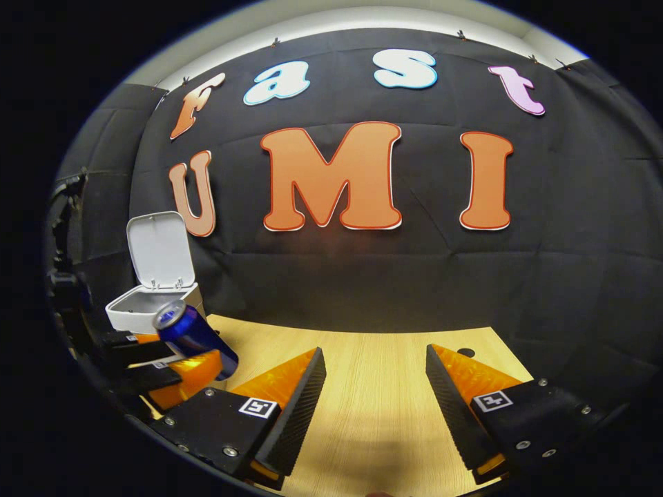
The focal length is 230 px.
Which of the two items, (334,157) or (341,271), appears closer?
(334,157)

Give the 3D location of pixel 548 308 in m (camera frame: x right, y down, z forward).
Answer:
(0.733, 0.238, 0.454)

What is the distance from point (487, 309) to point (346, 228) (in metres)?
0.512

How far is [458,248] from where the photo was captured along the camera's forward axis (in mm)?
497

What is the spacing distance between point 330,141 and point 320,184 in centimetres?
12.7

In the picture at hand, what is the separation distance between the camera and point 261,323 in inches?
28.19

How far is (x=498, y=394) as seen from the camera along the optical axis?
5.2cm

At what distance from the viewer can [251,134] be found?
532 millimetres

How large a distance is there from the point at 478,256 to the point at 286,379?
570 millimetres

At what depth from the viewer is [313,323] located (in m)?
0.662

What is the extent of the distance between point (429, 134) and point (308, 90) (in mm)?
370

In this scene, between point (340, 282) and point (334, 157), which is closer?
point (334, 157)

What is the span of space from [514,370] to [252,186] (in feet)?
2.948

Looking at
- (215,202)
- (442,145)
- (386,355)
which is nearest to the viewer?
(442,145)

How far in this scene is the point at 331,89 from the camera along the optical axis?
458mm

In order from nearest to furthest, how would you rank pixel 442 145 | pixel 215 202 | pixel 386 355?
1. pixel 442 145
2. pixel 386 355
3. pixel 215 202

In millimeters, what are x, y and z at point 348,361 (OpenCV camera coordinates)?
(34, 336, 510)

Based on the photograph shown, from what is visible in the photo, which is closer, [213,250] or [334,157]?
[334,157]

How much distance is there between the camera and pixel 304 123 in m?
0.494

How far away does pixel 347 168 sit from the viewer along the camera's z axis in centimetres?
49.4

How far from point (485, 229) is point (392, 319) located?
392 mm

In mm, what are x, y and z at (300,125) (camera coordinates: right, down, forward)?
(-97, -367, 497)

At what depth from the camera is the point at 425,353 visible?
1.642ft
